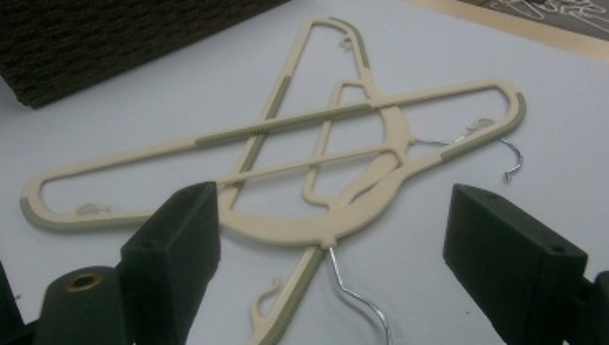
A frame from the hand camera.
Which is at a greater distance from the camera, the surface at column 174, row 261 or the surface at column 195, row 42? Reply in plain English. The surface at column 195, row 42 is deeper.
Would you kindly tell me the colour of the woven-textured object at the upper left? Dark brown
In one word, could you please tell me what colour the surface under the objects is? White
How much distance separates the camera from the metal hook at column 377, row 311? Report lengths in meters. A rough figure will do. Reply in plain English. 0.19 m.
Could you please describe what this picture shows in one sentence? Two cream plastic clothes hangers with metal hooks lie crossed over each other on a white surface, with dark gripper jaws in the foreground and a dark woven-textured object at the upper left.
